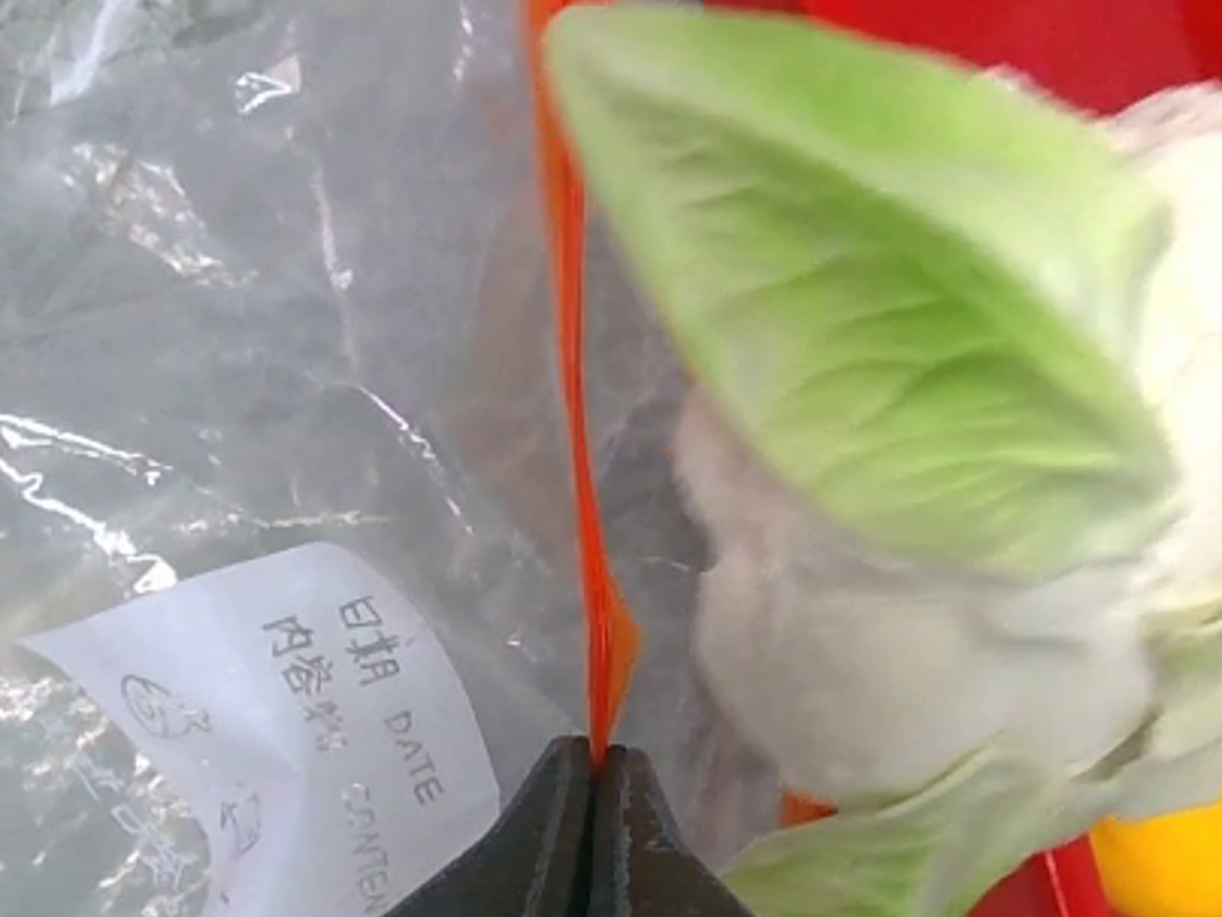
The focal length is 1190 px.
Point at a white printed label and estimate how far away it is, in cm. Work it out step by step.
Pixel: (282, 685)
Endpoints: (183, 793), (444, 652)
Apparent size = sqrt((444 - 183)**2 + (793 - 652)**2) = 297 px
True size ~ 7.1 cm
Depth = focal length * true size / apparent size = 1190 * 7.1 / 297 = 28.4 cm
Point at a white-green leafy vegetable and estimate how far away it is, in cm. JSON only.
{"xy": [1063, 382], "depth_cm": 13.0}
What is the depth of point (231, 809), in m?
0.28
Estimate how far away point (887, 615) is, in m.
0.15
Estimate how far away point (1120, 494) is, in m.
0.14
